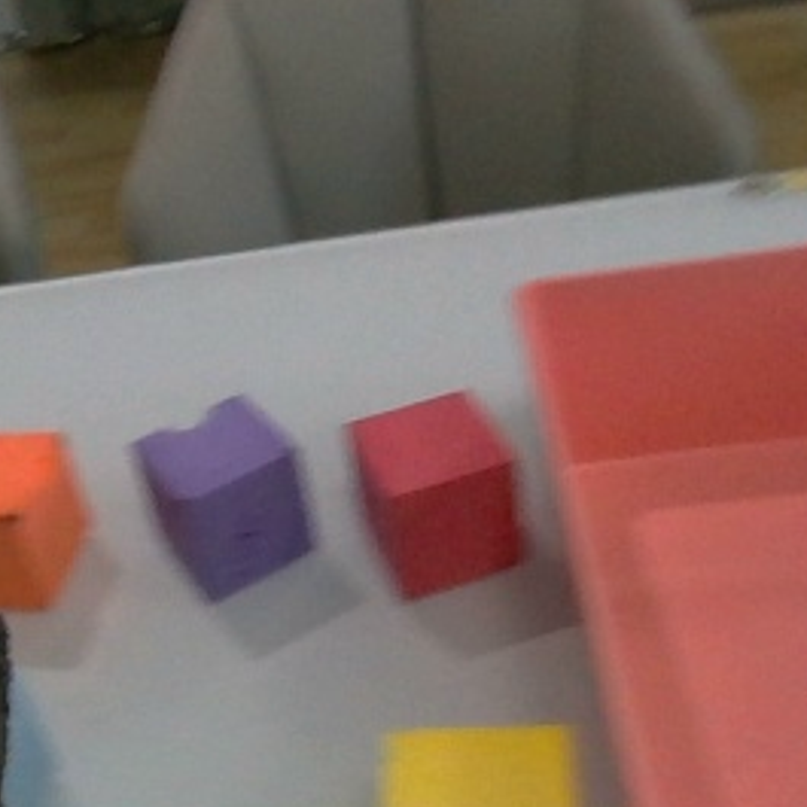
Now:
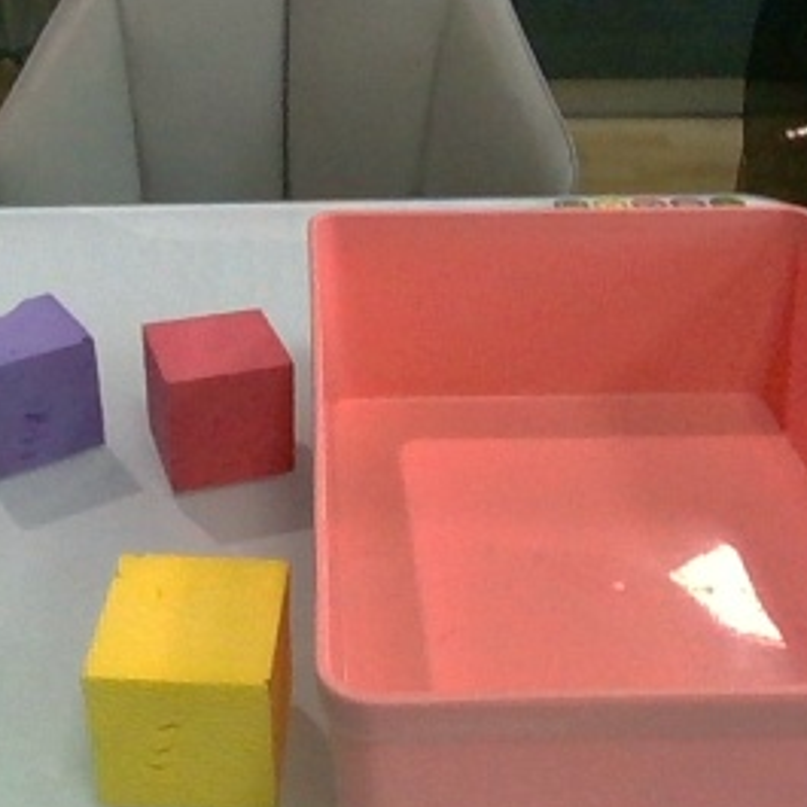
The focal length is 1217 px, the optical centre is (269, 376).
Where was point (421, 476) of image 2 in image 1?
[670, 560]
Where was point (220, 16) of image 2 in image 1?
[346, 19]
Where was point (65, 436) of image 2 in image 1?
[279, 549]
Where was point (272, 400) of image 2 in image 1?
[498, 496]
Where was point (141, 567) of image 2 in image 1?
[415, 748]
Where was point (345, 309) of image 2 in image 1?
[556, 378]
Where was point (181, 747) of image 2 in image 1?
out of view
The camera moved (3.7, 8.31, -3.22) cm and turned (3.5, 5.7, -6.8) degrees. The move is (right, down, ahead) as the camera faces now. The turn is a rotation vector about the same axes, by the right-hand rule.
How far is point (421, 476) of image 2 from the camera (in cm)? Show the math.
In image 1: (670, 560)
Lens distortion: small
Corrected for the turn = (670, 560) rotated by (-3.5, -5.7, 6.8) degrees = (516, 670)
Shift in y = 670 - 476 = 194 px
Pixels from centre = 670 - 376 = 294 px
Depth = (focal length * move down - pixels from centre * move ahead) / shift = (1217 * 8.31 - 294 * (-3.22)) / 194 = (10113.27 - (-946.68)) / 194 = 11059.95 / 194 = 57.0 cm
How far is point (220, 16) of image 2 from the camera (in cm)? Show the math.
In image 1: (346, 19)
Lens distortion: small
Corrected for the turn = (346, 19) rotated by (-3.5, -5.7, 6.8) degrees = (261, 103)
Shift in y = 103 - 16 = 87 px
Pixels from centre = 103 - 376 = -273 px
Depth = (focal length * move down - pixels from centre * move ahead) / shift = (1217 * 8.31 - (-273) * (-3.22)) / 87 = (10113.27 - 879.06) / 87 = 9234.21 / 87 = 106.1 cm
